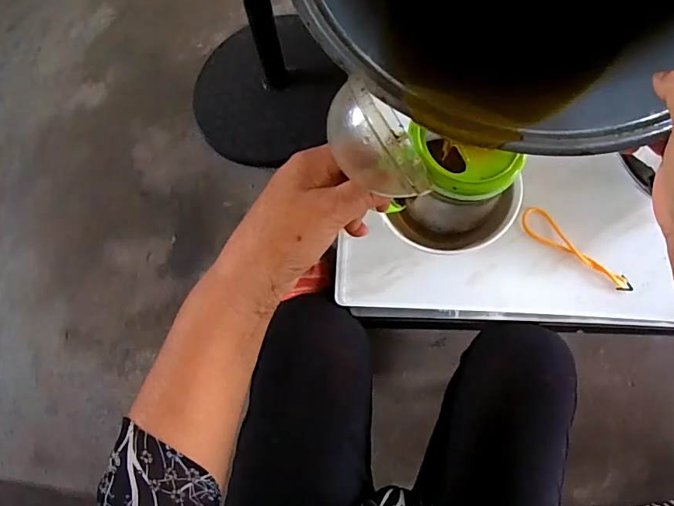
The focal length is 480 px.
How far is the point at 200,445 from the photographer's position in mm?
272

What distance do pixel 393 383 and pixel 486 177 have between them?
66.0 cm

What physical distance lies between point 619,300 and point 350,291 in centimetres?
27.5

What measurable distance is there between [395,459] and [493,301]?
1.832 ft

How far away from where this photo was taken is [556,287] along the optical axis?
0.436 meters

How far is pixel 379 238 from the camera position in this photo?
453 mm

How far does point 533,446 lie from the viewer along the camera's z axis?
39.7cm

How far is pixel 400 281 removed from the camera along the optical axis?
1.456 feet

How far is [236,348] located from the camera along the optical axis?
0.932 feet

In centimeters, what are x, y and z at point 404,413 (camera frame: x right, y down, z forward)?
(12.5, 30.5, 87.3)

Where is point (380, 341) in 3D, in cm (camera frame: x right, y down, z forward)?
(8.1, 16.4, 87.9)

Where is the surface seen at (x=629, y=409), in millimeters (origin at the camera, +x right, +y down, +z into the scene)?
(600, 313, 815)

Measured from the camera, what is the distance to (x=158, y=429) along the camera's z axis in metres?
0.260

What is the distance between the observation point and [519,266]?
17.35 inches

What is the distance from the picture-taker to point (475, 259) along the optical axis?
0.445 metres
